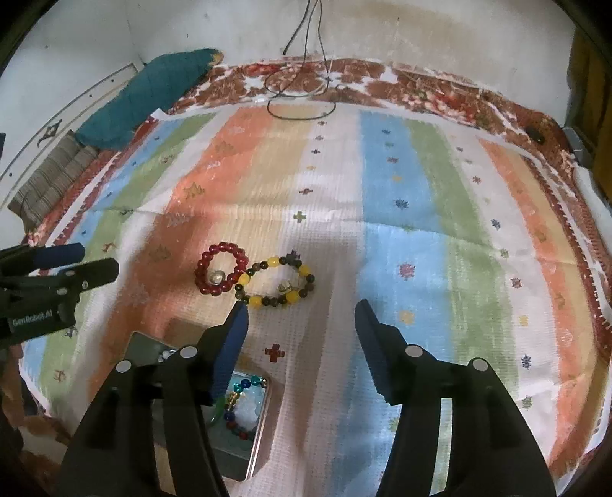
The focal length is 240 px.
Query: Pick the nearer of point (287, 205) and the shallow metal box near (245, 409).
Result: The shallow metal box near (245, 409)
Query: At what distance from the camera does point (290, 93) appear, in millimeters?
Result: 569 millimeters
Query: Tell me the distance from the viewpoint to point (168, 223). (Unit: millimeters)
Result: 314 millimeters
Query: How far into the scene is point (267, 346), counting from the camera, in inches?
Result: 8.7 inches
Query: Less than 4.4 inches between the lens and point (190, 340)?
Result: No
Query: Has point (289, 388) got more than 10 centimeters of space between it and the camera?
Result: Yes
